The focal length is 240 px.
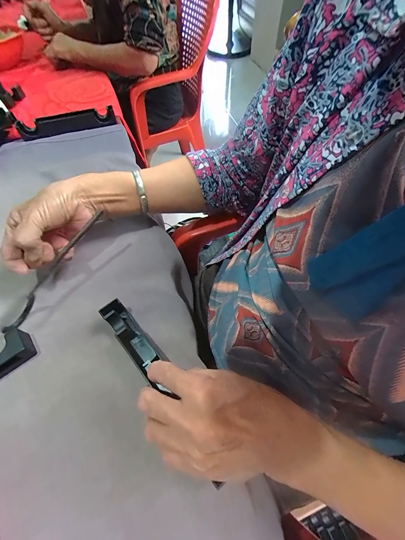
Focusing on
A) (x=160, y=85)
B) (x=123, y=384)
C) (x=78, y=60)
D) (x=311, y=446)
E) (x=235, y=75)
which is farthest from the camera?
(x=235, y=75)

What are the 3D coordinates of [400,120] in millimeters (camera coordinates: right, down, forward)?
(115, -87, 138)

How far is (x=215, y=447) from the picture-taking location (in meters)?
0.17

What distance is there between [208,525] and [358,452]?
13.9cm

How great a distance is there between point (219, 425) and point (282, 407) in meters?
0.05

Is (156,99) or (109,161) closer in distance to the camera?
(109,161)

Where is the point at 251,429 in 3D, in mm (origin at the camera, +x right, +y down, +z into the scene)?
(36, 117, 174)

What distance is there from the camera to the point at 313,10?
0.17 metres

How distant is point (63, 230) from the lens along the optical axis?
0.31m

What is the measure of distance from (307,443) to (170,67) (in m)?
1.01

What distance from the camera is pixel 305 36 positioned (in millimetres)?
185

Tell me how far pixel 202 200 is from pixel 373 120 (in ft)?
0.74

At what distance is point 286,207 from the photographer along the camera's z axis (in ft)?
0.74

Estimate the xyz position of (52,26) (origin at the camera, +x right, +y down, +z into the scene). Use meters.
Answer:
(-0.438, -0.711, 0.694)

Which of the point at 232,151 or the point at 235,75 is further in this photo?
the point at 235,75

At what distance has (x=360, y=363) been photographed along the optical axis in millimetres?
176

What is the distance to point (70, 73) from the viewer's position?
677 mm

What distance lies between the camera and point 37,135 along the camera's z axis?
0.49 metres

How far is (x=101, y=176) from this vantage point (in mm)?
305

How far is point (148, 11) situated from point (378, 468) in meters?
0.91

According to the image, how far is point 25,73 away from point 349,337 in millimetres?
1027

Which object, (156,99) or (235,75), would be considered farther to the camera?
(235,75)

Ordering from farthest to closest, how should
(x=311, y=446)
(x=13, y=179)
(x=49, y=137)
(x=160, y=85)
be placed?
(x=160, y=85) → (x=49, y=137) → (x=13, y=179) → (x=311, y=446)
